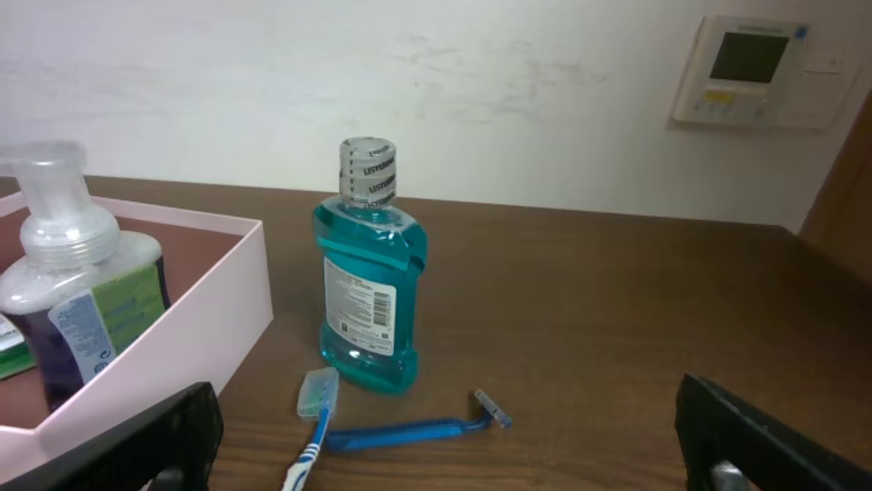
With depth held fixed, what translation aligns the gripper with the blue razor at (344,441)? Round it.

Shift 0.05 m left and 0.15 m down.

whats the distance to the toothbrush at (319,390) from the gripper fingers
Round it.

About 0.23 m.

my fingertips and the mouthwash at (371,237), less than 0.37 m apart?

Yes

how far forward must the claw go to be level with the blue razor at (344,441)
Round it.

Close to 0.12 m.

